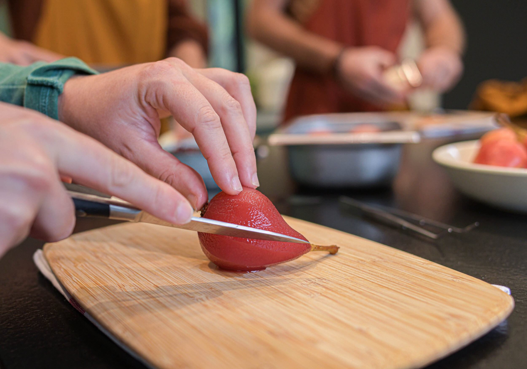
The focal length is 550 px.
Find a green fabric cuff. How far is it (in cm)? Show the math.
Pixel: (51, 84)
Endpoints: (26, 107), (78, 59)
Apparent size = √((78 - 26)² + (107 - 59)²) = 71 px
True size ≈ 6.5 cm
Depth = focal length · true size / apparent size = 550 · 6.5 / 71 = 50.4 cm
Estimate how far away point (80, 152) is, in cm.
34.1
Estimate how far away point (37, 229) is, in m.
0.359
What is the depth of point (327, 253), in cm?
49.2
